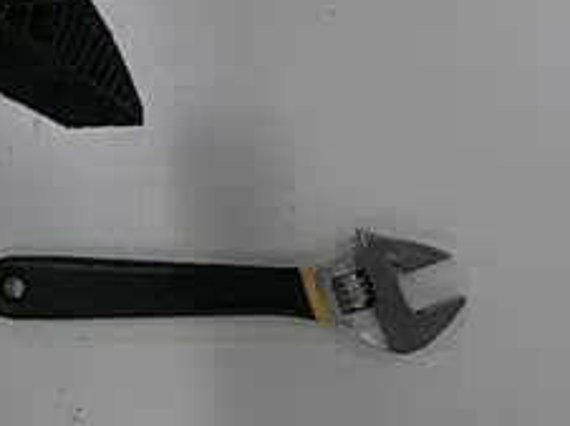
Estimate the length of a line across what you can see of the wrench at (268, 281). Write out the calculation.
Real size ≈ 18.6 cm
Edges: (3, 257), (465, 299)
Size in pixels = √((465 - 3)² + (299 - 257)²) = 464 px
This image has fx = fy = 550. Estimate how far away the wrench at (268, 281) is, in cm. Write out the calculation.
Distance from the camera = focal length × real size / size in pixels = 550 × 18.6 / 464 = 22.0 cm
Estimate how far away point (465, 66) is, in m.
0.23
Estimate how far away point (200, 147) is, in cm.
22.1
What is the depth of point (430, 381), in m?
0.24
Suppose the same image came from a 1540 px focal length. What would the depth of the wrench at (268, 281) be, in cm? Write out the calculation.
Distance from the camera = focal length × real size / size in pixels = 1540 × 18.6 / 464 = 61.7 cm
